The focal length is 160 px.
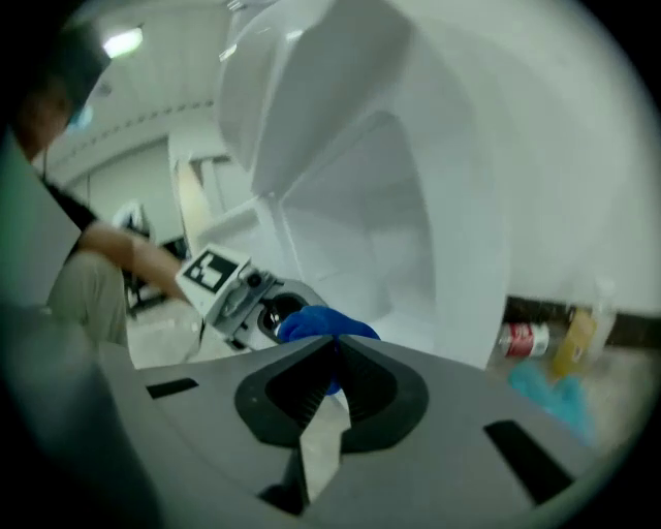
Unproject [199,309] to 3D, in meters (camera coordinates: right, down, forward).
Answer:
(-0.131, 0.048, 0.124)

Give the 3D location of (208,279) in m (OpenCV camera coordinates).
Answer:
(-0.137, 0.020, 0.146)

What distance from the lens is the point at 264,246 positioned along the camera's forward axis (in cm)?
32.0

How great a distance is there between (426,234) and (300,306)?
221 millimetres

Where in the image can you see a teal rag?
(547, 398)

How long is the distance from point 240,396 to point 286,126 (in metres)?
0.158

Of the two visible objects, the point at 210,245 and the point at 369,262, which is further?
the point at 369,262

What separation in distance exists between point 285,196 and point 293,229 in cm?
5.8

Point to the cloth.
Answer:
[324,322]

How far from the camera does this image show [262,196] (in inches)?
10.20

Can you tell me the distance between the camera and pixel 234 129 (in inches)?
4.48

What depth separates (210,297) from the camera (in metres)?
0.135

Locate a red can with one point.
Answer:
(527, 338)

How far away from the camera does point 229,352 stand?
1.369ft

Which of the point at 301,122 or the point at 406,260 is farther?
the point at 406,260

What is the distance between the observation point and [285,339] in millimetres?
146

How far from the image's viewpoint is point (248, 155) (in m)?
0.155

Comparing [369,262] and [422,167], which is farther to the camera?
[369,262]

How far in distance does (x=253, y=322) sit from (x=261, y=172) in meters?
0.180

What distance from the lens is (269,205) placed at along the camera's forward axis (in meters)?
0.264
